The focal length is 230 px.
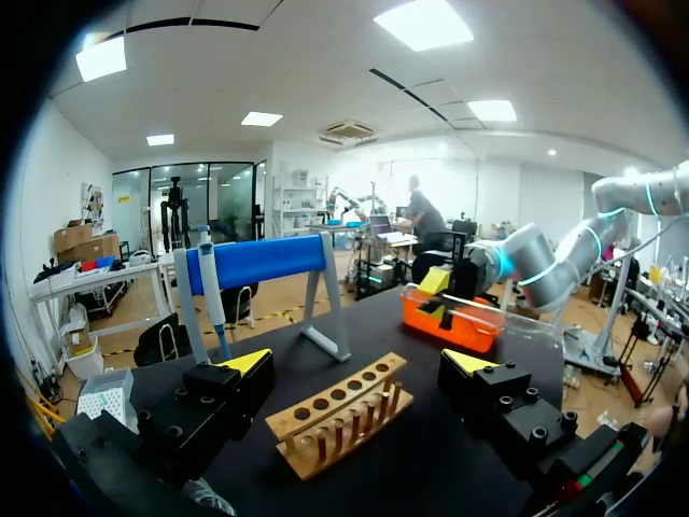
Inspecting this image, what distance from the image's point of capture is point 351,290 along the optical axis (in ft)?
9.844

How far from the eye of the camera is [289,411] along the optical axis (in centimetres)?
24.0

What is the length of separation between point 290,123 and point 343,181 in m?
2.427

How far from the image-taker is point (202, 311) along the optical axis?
2.128 meters

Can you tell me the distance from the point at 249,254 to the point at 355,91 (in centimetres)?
294.6

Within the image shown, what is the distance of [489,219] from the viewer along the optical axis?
4.404 metres

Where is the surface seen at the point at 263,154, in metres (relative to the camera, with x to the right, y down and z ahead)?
(-2.219, -2.765, 4.660)

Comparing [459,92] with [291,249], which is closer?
[291,249]

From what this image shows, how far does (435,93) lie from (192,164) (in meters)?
5.385

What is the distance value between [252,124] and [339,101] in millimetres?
1636

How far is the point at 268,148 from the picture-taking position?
4418mm

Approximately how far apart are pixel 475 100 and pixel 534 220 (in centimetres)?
299.8

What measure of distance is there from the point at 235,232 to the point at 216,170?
172.1cm

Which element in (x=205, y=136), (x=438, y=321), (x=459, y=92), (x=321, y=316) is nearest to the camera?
(x=438, y=321)

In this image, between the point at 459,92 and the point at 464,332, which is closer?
the point at 464,332

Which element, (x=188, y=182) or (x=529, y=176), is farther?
(x=188, y=182)

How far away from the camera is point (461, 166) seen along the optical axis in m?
4.644

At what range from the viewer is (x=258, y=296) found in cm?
262.3

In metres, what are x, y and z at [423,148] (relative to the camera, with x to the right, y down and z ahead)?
(1.476, -2.660, 4.337)

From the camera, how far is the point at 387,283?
9.499 ft

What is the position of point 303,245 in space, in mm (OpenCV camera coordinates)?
(-98, -46, 418)

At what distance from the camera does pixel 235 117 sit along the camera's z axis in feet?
8.903

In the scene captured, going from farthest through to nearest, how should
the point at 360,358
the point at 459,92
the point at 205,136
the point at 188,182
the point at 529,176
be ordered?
the point at 188,182 → the point at 529,176 → the point at 205,136 → the point at 459,92 → the point at 360,358
